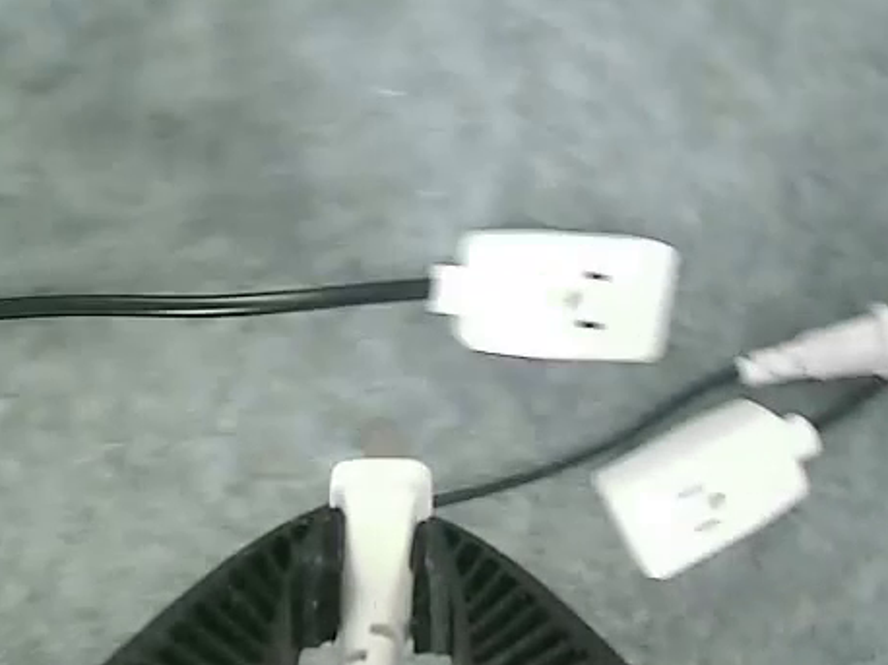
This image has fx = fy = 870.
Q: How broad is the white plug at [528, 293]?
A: 3 centimetres
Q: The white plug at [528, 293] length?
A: 6 centimetres
